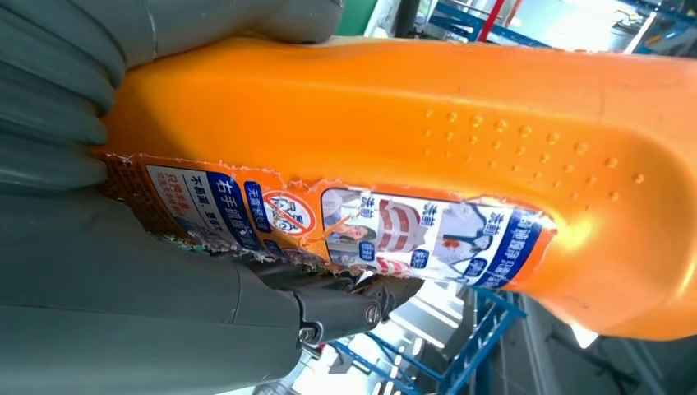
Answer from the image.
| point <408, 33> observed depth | 86 cm. |
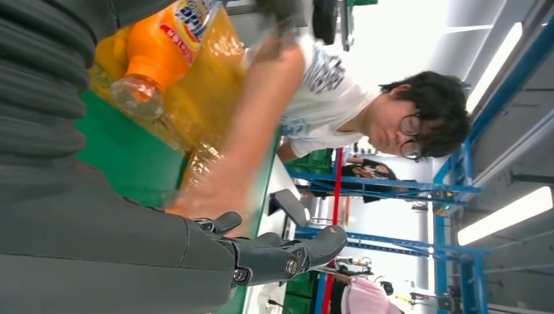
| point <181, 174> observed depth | 44 cm. |
